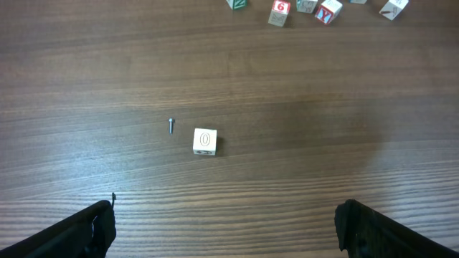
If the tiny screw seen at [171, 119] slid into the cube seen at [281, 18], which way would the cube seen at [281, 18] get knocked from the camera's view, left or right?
right
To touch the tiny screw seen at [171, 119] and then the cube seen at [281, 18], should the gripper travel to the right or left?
right
